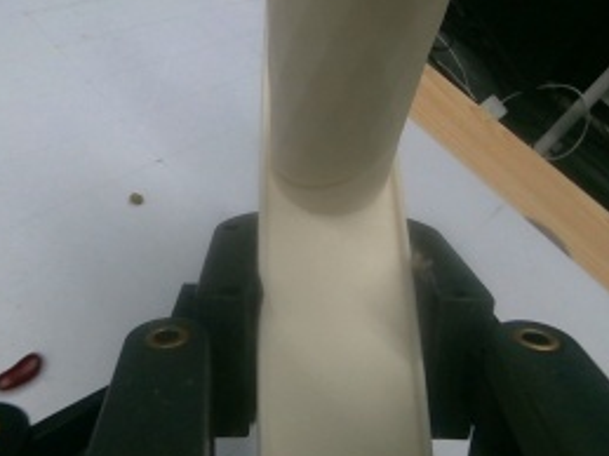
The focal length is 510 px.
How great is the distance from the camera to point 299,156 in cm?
9.2

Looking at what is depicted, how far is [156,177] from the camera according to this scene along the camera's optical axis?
0.760ft

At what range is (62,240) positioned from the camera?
197 millimetres

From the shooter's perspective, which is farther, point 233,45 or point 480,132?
point 480,132

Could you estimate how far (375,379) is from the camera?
0.08 meters

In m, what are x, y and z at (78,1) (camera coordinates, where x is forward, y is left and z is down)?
(0.289, 0.129, -0.130)

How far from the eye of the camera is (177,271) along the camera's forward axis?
0.676 ft

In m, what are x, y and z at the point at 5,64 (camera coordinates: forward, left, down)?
(0.243, 0.146, -0.080)

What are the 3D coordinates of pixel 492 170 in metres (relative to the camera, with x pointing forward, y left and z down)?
(0.346, -0.124, -0.038)

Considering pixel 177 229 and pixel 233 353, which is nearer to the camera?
pixel 233 353

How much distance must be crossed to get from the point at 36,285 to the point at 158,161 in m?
0.08

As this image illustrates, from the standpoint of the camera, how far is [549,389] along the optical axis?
62mm

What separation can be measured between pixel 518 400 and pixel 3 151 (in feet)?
0.73

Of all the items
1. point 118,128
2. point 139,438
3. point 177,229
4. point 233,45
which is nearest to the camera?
point 139,438

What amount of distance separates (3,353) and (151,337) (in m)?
0.13

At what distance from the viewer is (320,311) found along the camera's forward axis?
0.281ft

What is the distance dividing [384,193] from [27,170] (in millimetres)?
175

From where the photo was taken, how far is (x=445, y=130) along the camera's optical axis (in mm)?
356

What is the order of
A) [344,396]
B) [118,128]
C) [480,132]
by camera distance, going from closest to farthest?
[344,396], [118,128], [480,132]

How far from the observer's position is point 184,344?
70mm

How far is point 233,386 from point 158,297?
128 millimetres

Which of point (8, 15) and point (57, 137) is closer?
point (57, 137)

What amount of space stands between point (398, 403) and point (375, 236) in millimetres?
30
